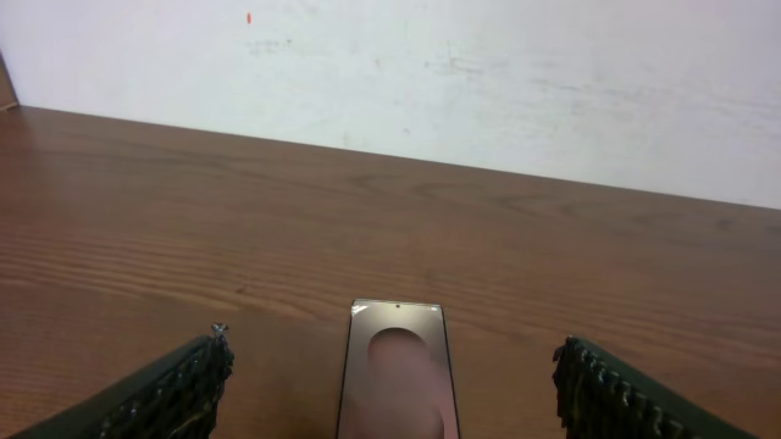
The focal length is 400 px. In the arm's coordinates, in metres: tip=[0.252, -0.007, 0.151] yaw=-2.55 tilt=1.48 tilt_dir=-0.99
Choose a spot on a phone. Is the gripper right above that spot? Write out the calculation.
Phone: at (397, 404)
Going straight down, the gripper lands: below the image
Offset right in the image: about 0.026 m
Offset up in the image: about 0.097 m
Image right, in the arm's axes = (cos(yaw), sin(yaw)) = (cos(-2.55), sin(-2.55)) = (-0.830, -0.558)
Image up, in the arm's axes = (-sin(yaw), cos(yaw)) = (0.558, -0.830)
Move = offset right * image right + offset up * image up = 0.026 * (-0.830, -0.558) + 0.097 * (0.558, -0.830) = (0.033, -0.095) m
Target = tip + move = (0.252, -0.007) + (0.033, -0.095) = (0.285, -0.102) m
Length of the move = sqrt(0.033^2 + (-0.095)^2) = 0.101 m
Lined up (within 0.02 m)? 0.101 >= 0.02, so no
